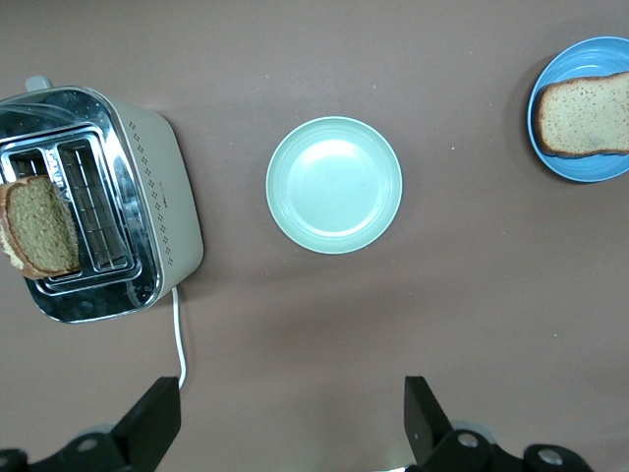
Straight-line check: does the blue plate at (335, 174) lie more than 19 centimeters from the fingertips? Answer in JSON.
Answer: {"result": true}
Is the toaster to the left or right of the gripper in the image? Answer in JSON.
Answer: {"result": "left"}
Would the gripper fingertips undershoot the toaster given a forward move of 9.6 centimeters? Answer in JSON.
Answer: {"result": true}
